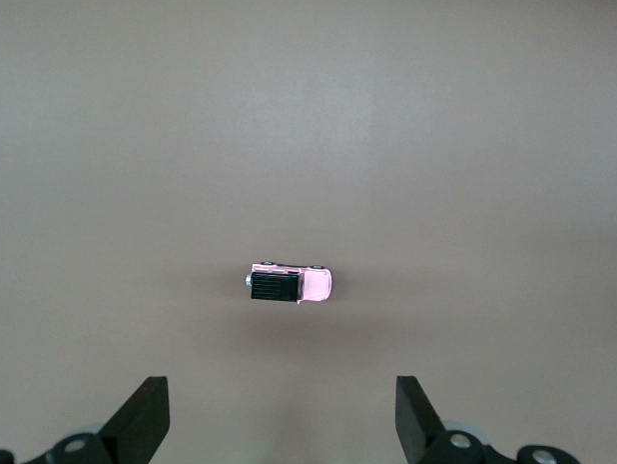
Of the point at [597, 162] and the point at [149, 419], the one with the larger depth is the point at [597, 162].
Looking through the camera, the point at [511, 91] is about 22.5 inches away.
The distance between the lens and the point at [211, 432] is 26.3 inches.
Measured in 3D, the distance from the point at [495, 51] to the point at [149, 419] is 24.9 inches.
The estimated depth of the point at [345, 442] from the camera is 26.0 inches.
From the lens, the point at [83, 63] is about 23.2 inches away.
